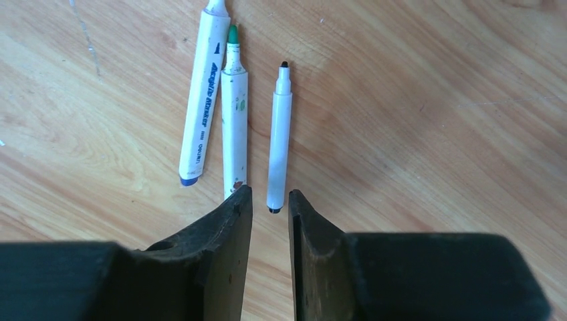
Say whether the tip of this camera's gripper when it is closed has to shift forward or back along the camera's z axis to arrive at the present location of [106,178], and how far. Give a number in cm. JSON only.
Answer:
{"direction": "forward", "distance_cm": 3.4}

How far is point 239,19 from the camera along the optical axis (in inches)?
5.00

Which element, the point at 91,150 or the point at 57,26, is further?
the point at 91,150

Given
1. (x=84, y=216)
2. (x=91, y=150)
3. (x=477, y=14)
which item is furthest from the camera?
(x=84, y=216)

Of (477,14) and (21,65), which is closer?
(477,14)

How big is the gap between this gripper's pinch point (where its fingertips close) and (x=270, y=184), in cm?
1.2

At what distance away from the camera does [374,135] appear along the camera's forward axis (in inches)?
5.72

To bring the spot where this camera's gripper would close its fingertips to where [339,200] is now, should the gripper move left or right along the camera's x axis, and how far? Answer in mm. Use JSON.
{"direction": "right", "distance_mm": 40}

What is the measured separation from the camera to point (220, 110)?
14.9 cm

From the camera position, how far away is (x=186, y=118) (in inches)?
5.85

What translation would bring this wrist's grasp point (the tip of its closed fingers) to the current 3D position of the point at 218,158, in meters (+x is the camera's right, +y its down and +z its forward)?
(-0.029, -0.018, 0.015)

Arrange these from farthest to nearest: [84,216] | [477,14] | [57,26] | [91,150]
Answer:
[84,216]
[91,150]
[57,26]
[477,14]

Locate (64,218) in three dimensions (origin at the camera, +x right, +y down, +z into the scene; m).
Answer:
(-0.159, 0.044, 0.209)

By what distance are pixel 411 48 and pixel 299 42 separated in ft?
0.161

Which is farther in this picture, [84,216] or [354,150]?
[84,216]

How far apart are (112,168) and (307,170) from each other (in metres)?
0.122

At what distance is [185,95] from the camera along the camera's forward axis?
149mm

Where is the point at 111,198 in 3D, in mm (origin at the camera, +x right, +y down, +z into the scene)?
(-114, 26, 192)

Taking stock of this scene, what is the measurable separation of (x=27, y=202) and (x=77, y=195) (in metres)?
0.046

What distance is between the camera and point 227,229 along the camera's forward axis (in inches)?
3.51

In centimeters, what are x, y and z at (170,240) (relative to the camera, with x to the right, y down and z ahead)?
(-3.1, 2.3, 7.9)

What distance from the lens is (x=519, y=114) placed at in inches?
5.15

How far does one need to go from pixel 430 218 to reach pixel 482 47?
0.093 meters

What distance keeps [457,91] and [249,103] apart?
98 millimetres

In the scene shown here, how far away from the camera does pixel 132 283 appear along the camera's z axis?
3.9 centimetres

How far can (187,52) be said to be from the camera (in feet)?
0.451

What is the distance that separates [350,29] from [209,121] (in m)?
0.080
